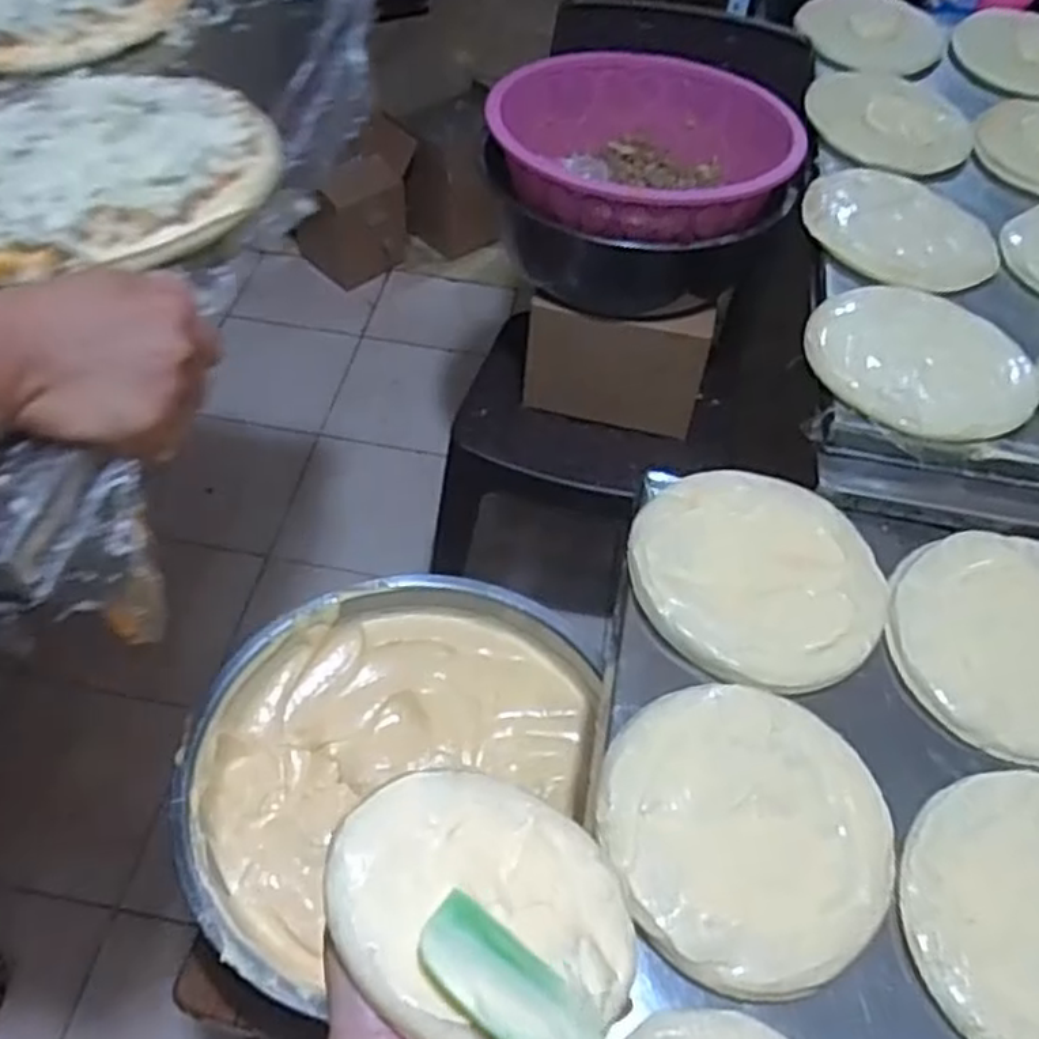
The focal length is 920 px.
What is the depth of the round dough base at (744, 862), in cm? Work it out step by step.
Endpoints: (744, 686), (744, 1000)
True size ≈ 20.8 cm
Size in the image = 1000 - 686 = 314 px
Distance = focal length × true size / size in the image = 920 × 20.8 / 314 = 60.9 cm
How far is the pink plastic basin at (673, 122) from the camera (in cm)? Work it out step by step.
Endpoints: (483, 118), (806, 157)
True size ≈ 39.5 cm
Size in the image = √((806 - 483)² + (157 - 118)²) = 325 px
Distance = focal length × true size / size in the image = 920 × 39.5 / 325 = 111.8 cm
